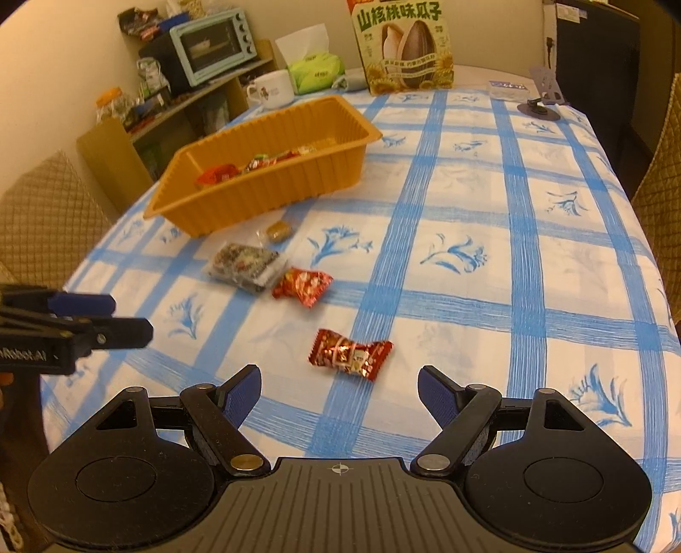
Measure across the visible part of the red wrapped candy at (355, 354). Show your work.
Physical size ~ 5.1 cm
Edge pixels: (313, 343), (384, 362)
Size in the image = sqrt((384 - 313)**2 + (362 - 343)**2) = 73 px
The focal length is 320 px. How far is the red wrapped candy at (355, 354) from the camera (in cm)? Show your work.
Depth = focal length * physical size / size in the image = 320 * 5.1 / 73 = 22.4 cm
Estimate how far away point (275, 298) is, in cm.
26.9
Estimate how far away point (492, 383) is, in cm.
18.6
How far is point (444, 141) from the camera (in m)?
0.393
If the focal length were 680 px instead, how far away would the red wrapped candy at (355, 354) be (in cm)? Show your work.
Depth = focal length * physical size / size in the image = 680 * 5.1 / 73 = 47.5 cm
